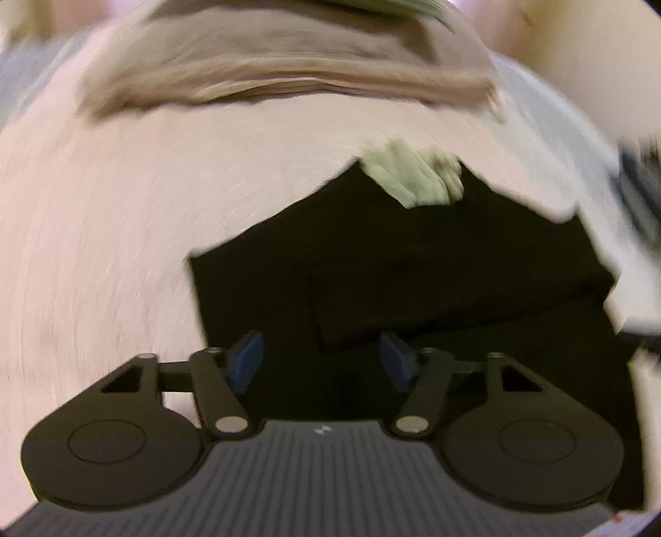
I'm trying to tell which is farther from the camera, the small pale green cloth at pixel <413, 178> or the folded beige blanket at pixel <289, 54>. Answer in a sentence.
The folded beige blanket sits farther back.
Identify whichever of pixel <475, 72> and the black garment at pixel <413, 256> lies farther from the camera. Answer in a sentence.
Pixel <475, 72> is further.
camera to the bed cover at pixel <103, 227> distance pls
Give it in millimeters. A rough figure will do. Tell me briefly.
235 mm or so.
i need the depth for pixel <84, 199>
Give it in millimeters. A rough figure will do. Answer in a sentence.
The depth is 250 mm.
